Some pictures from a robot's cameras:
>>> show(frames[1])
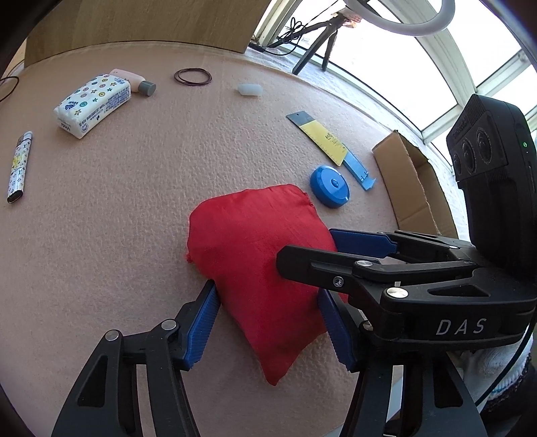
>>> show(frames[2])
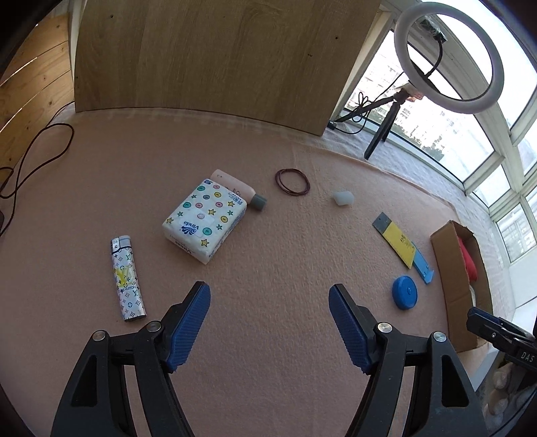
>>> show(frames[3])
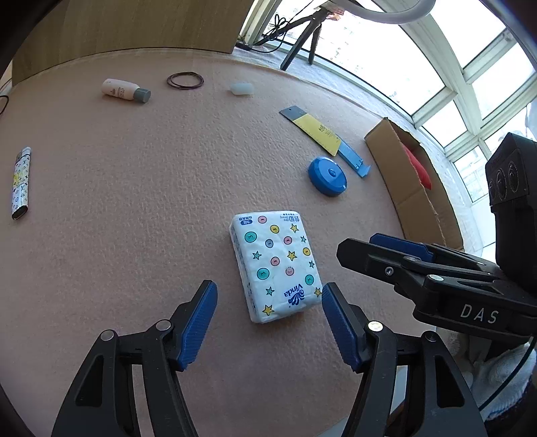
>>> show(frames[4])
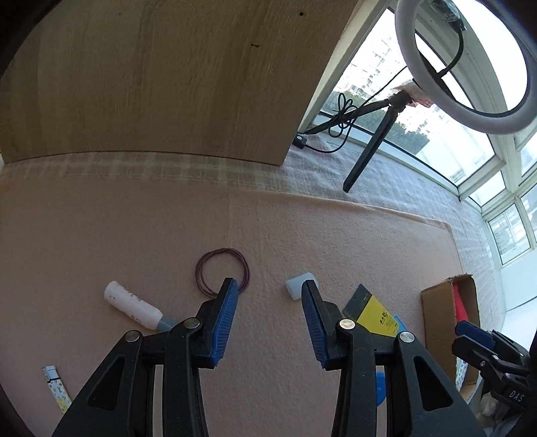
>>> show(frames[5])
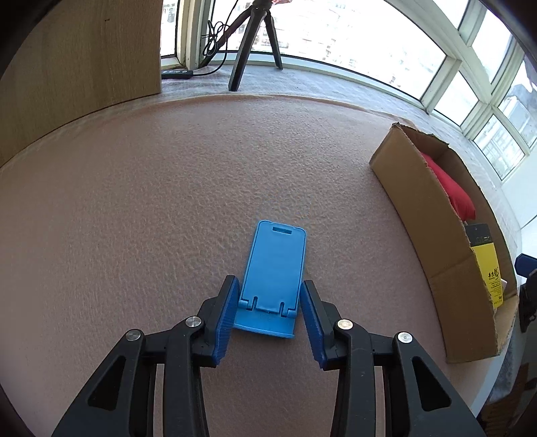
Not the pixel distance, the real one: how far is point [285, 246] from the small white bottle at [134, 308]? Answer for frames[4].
167 millimetres.
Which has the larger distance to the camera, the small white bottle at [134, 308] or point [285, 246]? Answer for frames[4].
Point [285, 246].
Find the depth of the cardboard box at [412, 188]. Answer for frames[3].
251 millimetres.
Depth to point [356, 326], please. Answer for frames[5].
74 millimetres.
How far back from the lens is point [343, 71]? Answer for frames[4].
253 millimetres.
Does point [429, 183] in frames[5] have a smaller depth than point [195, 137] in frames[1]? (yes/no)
Yes.
